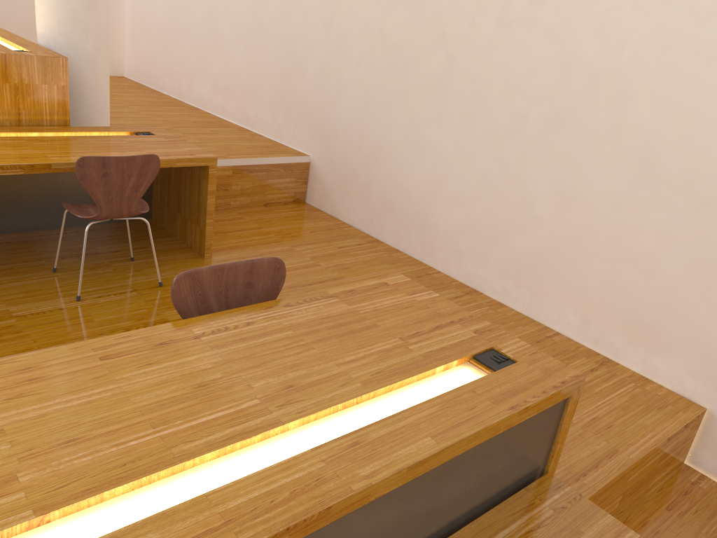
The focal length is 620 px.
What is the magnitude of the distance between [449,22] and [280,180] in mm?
1742

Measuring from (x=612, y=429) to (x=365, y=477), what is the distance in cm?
174

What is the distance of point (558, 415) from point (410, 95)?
2697 millimetres

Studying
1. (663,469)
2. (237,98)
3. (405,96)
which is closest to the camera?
(663,469)

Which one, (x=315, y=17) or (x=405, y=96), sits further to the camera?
(x=315, y=17)

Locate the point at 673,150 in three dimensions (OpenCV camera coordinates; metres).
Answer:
(1.43, -0.53, 2.81)

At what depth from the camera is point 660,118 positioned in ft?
9.29

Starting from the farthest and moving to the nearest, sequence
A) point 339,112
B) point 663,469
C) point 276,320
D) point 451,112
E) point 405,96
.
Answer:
point 339,112
point 405,96
point 451,112
point 663,469
point 276,320

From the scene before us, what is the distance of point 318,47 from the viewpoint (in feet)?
15.0

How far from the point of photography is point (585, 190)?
3.16m

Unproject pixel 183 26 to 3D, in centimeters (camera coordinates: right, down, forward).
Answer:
(-170, -235, 604)

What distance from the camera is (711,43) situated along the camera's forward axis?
2633mm

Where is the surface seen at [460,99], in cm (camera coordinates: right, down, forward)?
(60, -100, 367)

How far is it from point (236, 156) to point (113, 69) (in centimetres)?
365

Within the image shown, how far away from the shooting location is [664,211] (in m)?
2.88

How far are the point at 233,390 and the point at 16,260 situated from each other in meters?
2.38

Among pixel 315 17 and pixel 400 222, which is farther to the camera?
pixel 315 17

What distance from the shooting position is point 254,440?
1297 mm

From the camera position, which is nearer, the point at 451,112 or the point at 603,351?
the point at 603,351

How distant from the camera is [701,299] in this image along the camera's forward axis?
2.81 m

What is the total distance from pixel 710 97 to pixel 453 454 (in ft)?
7.08

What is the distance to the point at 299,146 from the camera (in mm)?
4923

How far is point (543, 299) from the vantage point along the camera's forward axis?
345 centimetres
